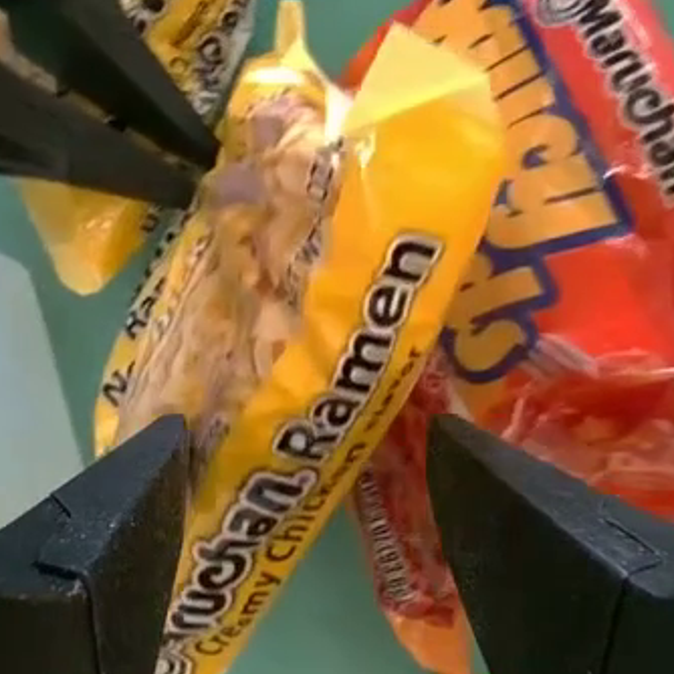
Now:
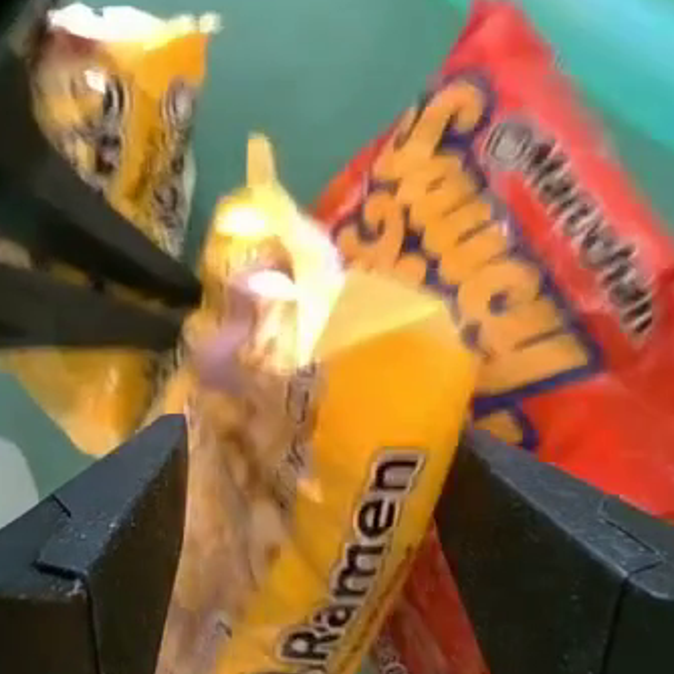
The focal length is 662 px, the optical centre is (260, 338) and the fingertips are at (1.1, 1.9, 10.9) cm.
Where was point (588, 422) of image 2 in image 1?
[610, 277]
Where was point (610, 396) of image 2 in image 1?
[635, 252]
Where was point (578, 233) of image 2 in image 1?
[623, 89]
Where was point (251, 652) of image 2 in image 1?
[246, 446]
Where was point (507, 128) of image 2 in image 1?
out of view
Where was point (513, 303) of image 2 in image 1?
[547, 159]
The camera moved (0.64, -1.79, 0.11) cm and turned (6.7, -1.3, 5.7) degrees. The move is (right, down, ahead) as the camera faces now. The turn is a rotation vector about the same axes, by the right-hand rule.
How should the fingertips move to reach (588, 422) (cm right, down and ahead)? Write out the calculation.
In image 1: (610, 277)
Lens distortion: small
Corrected for the turn = (610, 277) rotated by (-6.7, 1.3, -5.7) degrees = (623, 319)
Disparity in y = 319 - 422 = -103 px
Pixels from centre = 319 - 338 = -19 px
Depth = (focal length · move down - pixels from centre · move ahead) / disparity = (662 · (-1.79) - (-19) · 0.11) / (-103) = (-1184.98 - (-2.09)) / (-103) = -1182.89 / (-103) = 11.5 cm
Right of the camera = (x - centre x) · depth / focal length = (588 - 260) · 11.5 / 662 = 5.7 cm
Down from the camera = (y - centre y) · depth / focal length = (422 - 338) · 11.5 / 662 = 1.5 cm
Offset = (right, down, depth) - fingertips = (5.7, 1.5, 11.5) - (1.1, 1.9, 10.9) = (4.6, -0.4, 0.6) cm
If I closed now, would that point be between the fingertips? maybe
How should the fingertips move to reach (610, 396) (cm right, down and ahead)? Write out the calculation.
In image 1: (635, 252)
Lens distortion: small
Corrected for the turn = (635, 252) rotated by (-6.7, 1.3, -5.7) degrees = (644, 292)
Disparity in y = 292 - 396 = -104 px
Pixels from centre = 292 - 338 = -46 px
Depth = (focal length · move down - pixels from centre · move ahead) / disparity = (662 · (-1.79) - (-46) · 0.11) / (-104) = (-1184.98 - (-5.06)) / (-104) = -1179.92 / (-104) = 11.3 cm
Right of the camera = (x - centre x) · depth / focal length = (610 - 260) · 11.3 / 662 = 6.0 cm
Down from the camera = (y - centre y) · depth / focal length = (396 - 338) · 11.3 / 662 = 1.0 cm
Offset = (right, down, depth) - fingertips = (6.0, 1.0, 11.3) - (1.1, 1.9, 10.9) = (4.9, -0.9, 0.4) cm
If I closed now, would that point be between the fingertips? maybe
